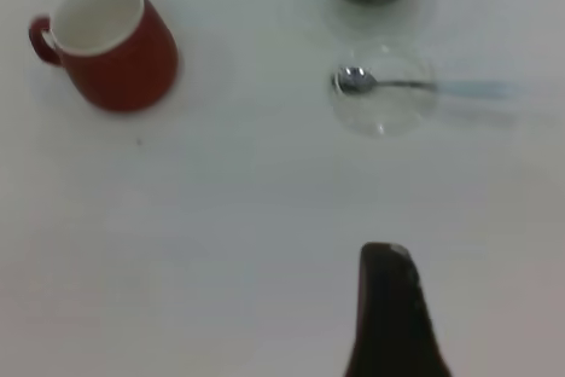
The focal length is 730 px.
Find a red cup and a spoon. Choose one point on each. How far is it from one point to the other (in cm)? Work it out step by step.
Red cup: pixel (115, 47), depth: about 55.9 cm
Spoon: pixel (354, 80), depth: about 60.1 cm
Difference in the image plane: about 19.0 cm
Depth difference = 60.1 - 55.9 = 4.2 cm
Straight-line distance = sqrt(difference in the image plane^2 + depth difference^2) = sqrt(19.0^2 + 4.2^2) = 19.5 cm
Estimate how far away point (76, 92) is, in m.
0.659
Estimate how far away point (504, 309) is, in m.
0.484
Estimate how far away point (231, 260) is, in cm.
54.1
